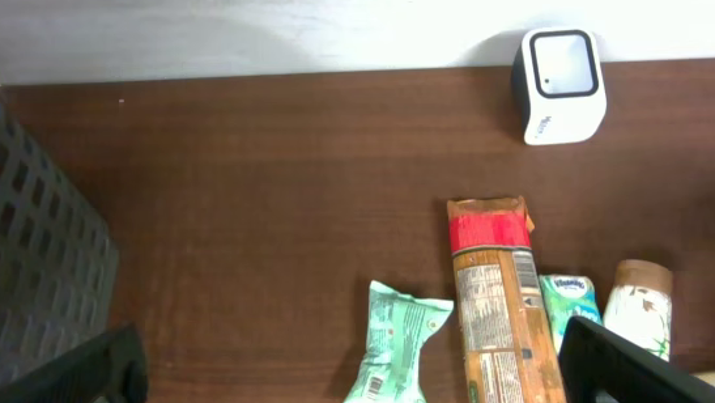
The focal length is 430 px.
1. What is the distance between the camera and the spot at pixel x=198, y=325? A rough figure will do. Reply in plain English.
The camera sees the spot at pixel x=198, y=325 at a depth of 46 cm.
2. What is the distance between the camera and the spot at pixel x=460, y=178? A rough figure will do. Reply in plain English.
The camera sees the spot at pixel x=460, y=178 at a depth of 53 cm.
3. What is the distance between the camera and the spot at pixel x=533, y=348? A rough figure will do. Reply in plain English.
The camera sees the spot at pixel x=533, y=348 at a depth of 40 cm.
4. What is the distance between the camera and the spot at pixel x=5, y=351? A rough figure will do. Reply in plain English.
The camera sees the spot at pixel x=5, y=351 at a depth of 31 cm.
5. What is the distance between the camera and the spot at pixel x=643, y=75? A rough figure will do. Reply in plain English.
The camera sees the spot at pixel x=643, y=75 at a depth of 59 cm.
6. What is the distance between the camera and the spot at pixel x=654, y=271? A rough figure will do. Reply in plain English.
The camera sees the spot at pixel x=654, y=271 at a depth of 42 cm.
